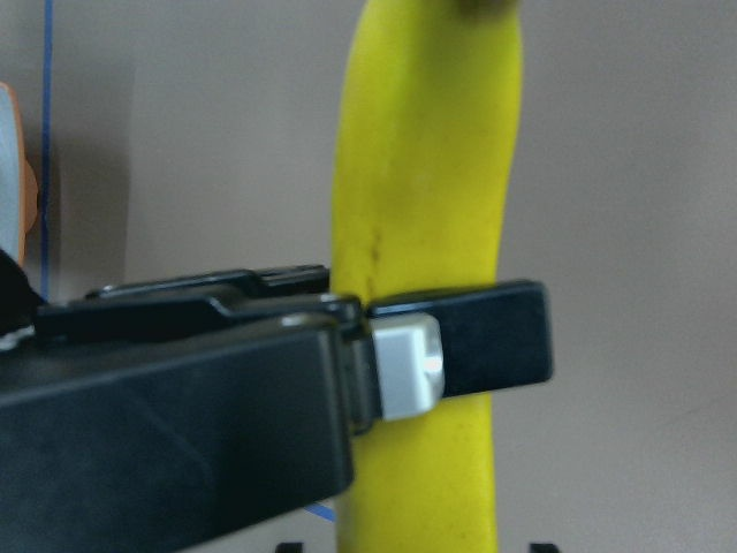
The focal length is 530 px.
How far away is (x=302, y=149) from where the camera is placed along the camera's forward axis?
38.3 cm

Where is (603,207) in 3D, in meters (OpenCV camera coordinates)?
(0.137, -0.039, 0.309)

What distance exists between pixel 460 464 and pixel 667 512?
0.855 ft

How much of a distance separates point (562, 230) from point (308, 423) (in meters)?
0.268

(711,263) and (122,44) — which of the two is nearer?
(711,263)

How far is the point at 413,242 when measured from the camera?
128 mm

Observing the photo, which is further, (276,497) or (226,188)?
(226,188)

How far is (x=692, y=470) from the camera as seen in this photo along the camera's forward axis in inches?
12.18

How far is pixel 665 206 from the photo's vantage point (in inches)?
11.67

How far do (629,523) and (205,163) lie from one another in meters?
0.389

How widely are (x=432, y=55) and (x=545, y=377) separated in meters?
0.077

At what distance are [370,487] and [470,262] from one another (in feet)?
0.204

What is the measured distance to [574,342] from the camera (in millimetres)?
326

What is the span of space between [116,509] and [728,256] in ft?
1.034

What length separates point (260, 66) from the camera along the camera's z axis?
0.387 metres

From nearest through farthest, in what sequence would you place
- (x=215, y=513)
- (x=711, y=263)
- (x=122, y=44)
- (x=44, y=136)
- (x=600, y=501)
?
(x=215, y=513)
(x=711, y=263)
(x=600, y=501)
(x=122, y=44)
(x=44, y=136)

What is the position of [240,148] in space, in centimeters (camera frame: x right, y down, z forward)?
(-9.8, -9.6, 40.5)

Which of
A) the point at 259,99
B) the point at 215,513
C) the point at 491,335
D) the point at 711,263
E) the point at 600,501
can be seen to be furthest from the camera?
the point at 259,99

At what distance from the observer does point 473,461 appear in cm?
13.4

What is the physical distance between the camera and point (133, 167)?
45.1 cm

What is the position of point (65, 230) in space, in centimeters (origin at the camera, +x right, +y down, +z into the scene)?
(-28.5, -4.1, 49.7)

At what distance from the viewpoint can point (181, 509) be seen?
0.275 feet

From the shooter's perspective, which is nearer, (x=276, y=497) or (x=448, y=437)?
(x=276, y=497)
